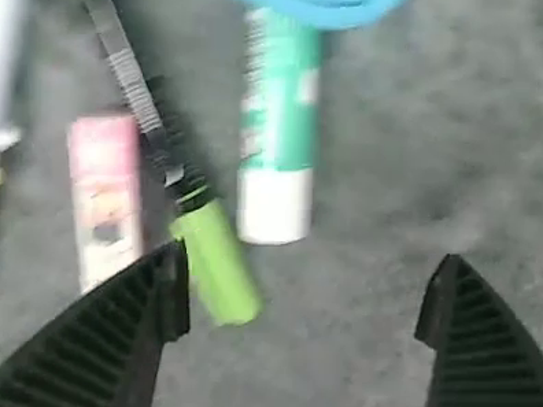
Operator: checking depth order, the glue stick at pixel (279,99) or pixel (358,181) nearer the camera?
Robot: The glue stick at pixel (279,99).
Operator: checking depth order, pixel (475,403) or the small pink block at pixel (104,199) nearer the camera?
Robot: Pixel (475,403).
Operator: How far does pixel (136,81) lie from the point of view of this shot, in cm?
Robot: 18.4 centimetres.
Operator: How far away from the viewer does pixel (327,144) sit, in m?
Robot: 0.199 metres.
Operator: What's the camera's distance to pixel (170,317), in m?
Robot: 0.121 metres.
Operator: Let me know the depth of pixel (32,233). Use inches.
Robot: 7.5 inches.
